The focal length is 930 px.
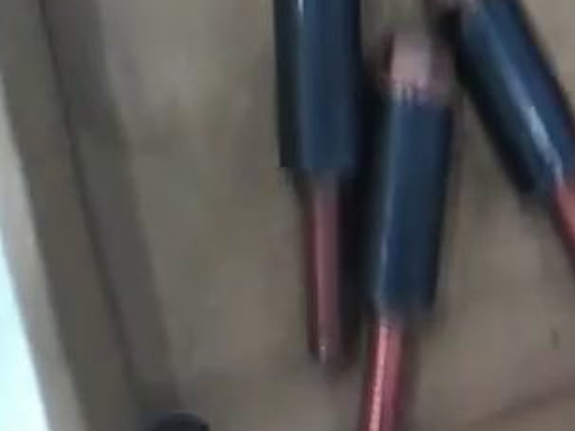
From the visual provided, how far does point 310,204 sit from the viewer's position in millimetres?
166

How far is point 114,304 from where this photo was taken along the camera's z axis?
0.167m

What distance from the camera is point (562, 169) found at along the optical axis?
164 millimetres

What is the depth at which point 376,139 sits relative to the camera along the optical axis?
0.162m

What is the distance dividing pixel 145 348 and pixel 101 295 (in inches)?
0.49

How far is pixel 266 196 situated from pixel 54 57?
0.137ft

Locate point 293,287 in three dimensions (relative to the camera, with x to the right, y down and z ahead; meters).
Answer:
(0.001, 0.013, 0.172)

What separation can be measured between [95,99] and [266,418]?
64 mm

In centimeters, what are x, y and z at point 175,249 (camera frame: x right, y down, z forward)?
(-1.9, 0.6, 16.8)

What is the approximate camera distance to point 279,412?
17.4cm

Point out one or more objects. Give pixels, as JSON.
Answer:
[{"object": "cardboard box", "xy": [14, 145]}]

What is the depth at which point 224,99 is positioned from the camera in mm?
167

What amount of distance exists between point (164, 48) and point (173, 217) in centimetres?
2.9

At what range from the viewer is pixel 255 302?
171mm

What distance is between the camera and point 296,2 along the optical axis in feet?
0.513
